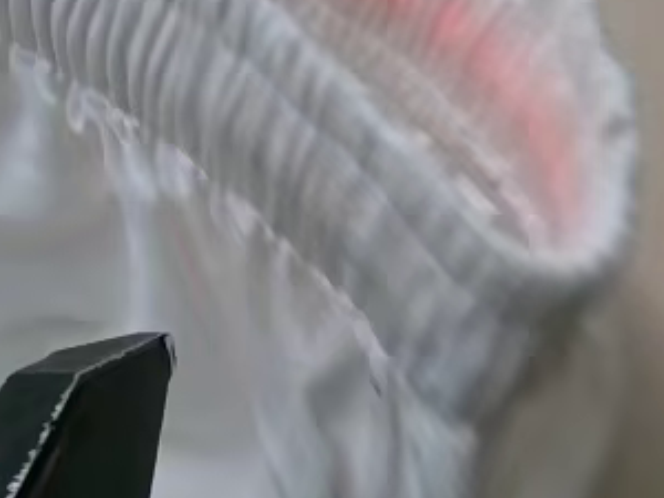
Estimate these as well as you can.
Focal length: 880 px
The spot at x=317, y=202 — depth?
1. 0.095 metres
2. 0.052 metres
1.
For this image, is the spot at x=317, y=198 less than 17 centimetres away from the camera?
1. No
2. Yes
2.
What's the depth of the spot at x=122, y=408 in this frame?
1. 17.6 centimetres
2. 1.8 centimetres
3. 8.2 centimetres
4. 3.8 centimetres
3.
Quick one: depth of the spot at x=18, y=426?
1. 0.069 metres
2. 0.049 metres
1.
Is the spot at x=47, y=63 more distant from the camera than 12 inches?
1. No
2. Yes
1.
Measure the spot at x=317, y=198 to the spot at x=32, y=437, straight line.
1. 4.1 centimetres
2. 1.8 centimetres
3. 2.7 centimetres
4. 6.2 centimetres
1.
